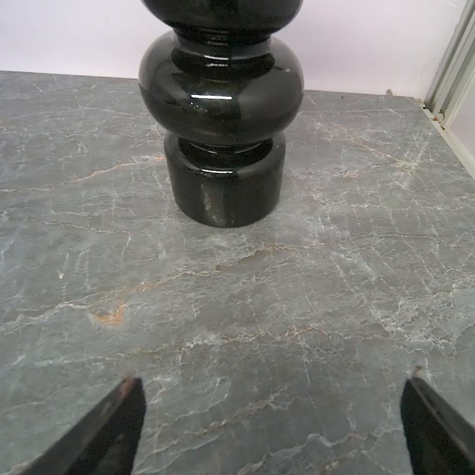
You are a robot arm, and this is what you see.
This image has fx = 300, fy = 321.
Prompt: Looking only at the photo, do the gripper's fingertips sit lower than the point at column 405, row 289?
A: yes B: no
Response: A

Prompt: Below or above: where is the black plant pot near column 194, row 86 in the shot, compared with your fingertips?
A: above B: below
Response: A

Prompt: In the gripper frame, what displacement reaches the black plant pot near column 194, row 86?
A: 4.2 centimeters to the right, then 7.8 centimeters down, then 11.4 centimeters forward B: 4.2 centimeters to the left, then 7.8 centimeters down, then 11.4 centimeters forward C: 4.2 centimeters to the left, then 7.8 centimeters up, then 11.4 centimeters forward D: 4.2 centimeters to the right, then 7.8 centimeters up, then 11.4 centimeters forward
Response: C

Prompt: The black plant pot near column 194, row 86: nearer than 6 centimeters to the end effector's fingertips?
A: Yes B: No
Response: B

